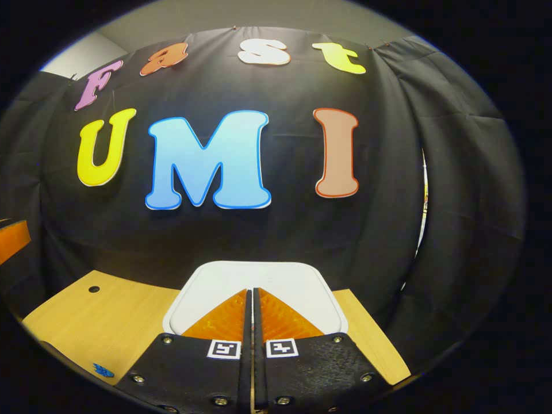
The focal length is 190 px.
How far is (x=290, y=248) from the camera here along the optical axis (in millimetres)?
518

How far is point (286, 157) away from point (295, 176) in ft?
0.204

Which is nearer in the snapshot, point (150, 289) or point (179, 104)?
point (179, 104)

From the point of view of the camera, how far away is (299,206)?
0.496 m

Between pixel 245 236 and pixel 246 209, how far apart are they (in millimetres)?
87

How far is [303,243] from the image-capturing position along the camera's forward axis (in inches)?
20.70

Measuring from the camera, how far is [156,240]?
460mm

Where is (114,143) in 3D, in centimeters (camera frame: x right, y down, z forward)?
(-50.4, -24.4, 38.2)

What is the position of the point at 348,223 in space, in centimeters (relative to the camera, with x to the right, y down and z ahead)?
(23.2, 5.9, 54.9)

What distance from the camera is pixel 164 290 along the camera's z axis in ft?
1.651

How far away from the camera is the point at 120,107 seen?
37.1 centimetres

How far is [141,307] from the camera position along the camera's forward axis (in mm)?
377

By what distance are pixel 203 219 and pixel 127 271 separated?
420mm

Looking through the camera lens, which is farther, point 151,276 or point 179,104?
point 151,276

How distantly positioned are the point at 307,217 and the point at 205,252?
31.4 centimetres

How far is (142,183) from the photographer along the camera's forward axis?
426 mm

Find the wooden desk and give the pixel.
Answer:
(111, 321)

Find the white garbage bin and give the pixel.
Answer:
[255,284]
